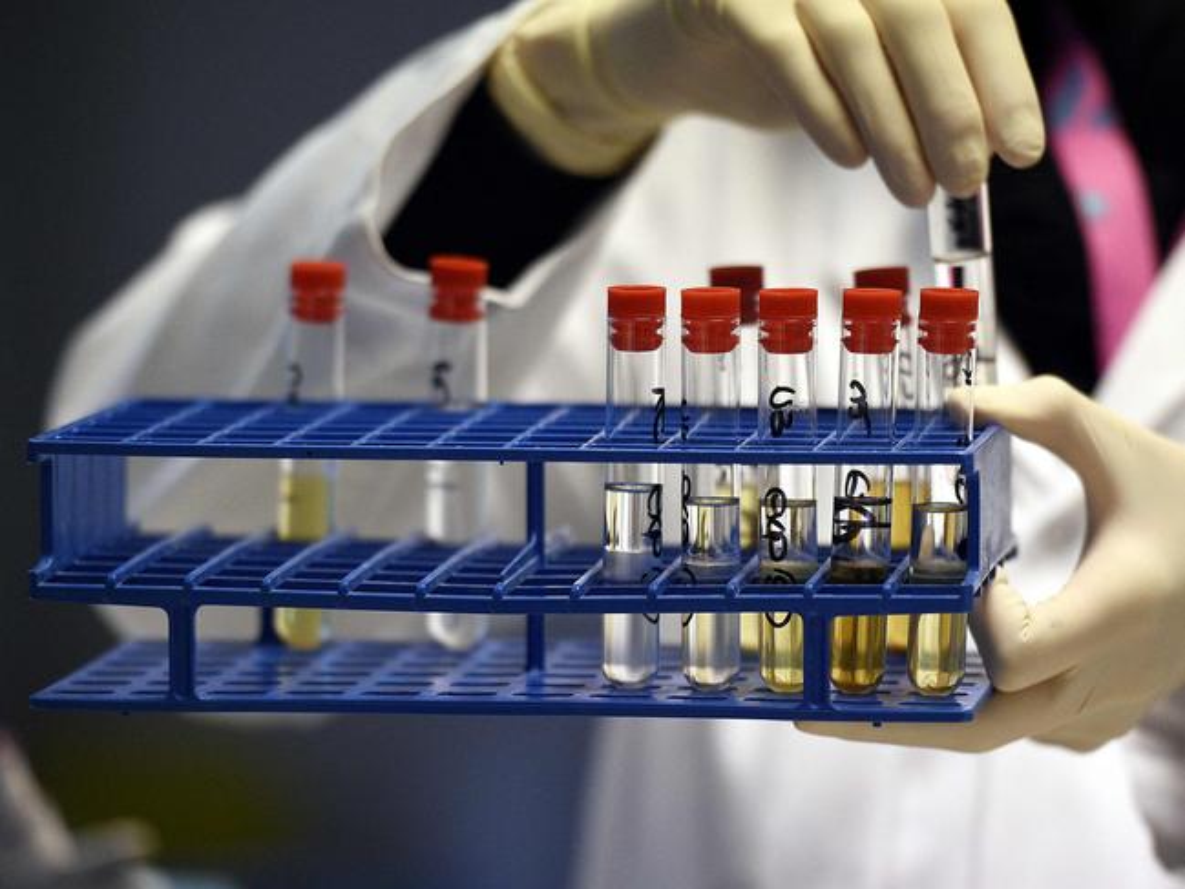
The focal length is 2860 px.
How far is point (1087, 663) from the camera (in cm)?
80.9
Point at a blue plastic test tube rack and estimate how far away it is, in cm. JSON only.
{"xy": [453, 575], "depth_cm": 78.8}
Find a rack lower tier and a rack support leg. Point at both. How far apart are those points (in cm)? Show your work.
Rack lower tier: at (471, 683), depth: about 79.5 cm
Rack support leg: at (539, 550), depth: about 81.7 cm
Difference across the image: about 4.1 cm
Depth difference = 81.7 - 79.5 = 2.2 cm
Straight-line distance = sqrt(difference across the image^2 + depth difference^2) = sqrt(4.1^2 + 2.2^2) = 4.7 cm
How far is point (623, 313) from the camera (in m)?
0.780
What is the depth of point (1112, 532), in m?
0.811
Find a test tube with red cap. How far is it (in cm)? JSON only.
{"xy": [941, 486], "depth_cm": 79.5}
